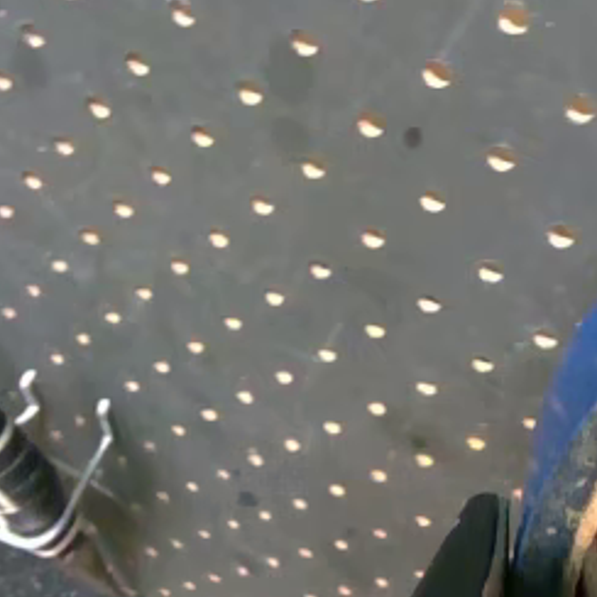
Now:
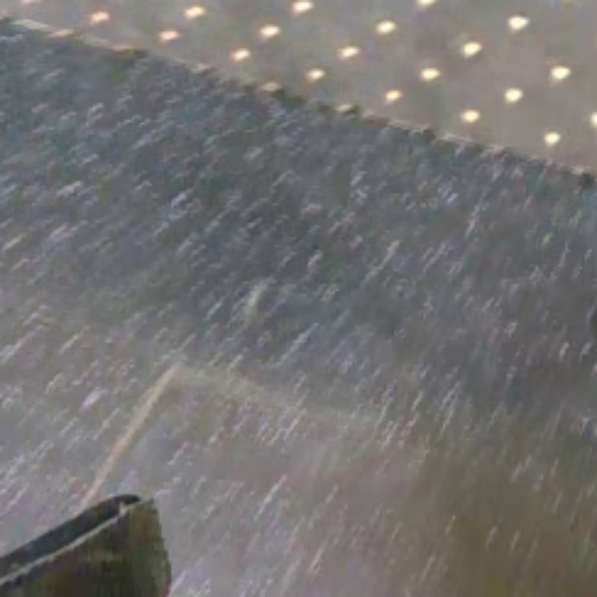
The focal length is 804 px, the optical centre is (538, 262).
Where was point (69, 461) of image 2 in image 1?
out of view
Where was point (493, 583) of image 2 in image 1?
out of view
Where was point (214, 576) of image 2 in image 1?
out of view
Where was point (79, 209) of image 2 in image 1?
out of view
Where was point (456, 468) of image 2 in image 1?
out of view
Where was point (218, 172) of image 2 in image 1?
out of view
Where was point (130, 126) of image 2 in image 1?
out of view
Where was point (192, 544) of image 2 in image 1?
out of view
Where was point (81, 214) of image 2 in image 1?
out of view
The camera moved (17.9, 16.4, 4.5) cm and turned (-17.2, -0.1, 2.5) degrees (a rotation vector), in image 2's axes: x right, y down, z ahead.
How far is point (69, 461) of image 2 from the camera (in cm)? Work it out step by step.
Same point in image 1: out of view, so can't triangulate
Depth by eye ≈ 20.0 cm
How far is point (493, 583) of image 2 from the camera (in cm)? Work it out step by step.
Same point in image 1: out of view, so can't triangulate
Depth by eye ≈ 18.8 cm
